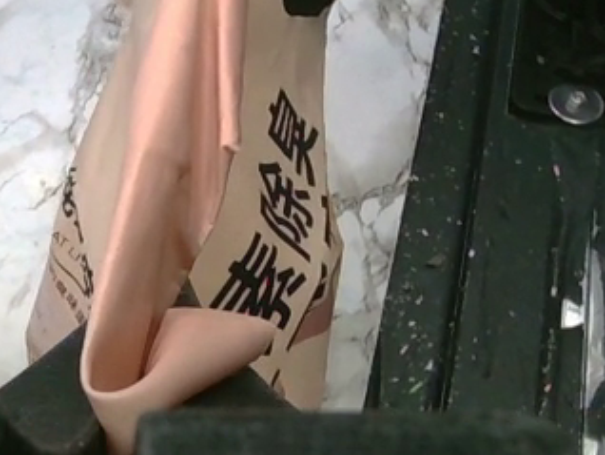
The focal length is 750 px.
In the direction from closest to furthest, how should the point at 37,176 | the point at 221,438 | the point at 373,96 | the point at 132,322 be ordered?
the point at 221,438 → the point at 132,322 → the point at 37,176 → the point at 373,96

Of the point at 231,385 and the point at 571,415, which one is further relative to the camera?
the point at 571,415

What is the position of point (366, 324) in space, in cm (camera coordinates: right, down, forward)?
(3.0, 4.7, 37.9)

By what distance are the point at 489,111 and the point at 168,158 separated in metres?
0.39

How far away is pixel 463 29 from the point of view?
1.605 feet

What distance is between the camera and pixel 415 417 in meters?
0.04

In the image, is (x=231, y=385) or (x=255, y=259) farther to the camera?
(x=255, y=259)

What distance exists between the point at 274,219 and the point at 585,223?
0.28 metres

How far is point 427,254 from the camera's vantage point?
16.26 inches

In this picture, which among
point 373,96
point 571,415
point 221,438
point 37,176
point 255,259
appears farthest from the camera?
point 373,96

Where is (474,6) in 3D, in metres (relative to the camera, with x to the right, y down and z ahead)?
(0.111, -0.144, 0.500)

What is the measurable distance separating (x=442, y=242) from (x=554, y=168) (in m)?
0.08

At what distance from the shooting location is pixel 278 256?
0.18 metres

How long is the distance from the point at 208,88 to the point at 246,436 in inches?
2.76

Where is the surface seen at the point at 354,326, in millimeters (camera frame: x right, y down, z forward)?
(24, 48, 378)

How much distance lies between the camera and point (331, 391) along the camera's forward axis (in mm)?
362

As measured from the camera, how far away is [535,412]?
0.37 m

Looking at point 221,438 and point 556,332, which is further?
point 556,332

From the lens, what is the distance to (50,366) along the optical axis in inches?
3.56

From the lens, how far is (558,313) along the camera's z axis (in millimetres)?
395

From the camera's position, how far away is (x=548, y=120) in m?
0.45

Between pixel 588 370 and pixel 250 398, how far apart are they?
13.01 inches

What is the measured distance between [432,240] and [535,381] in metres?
0.09
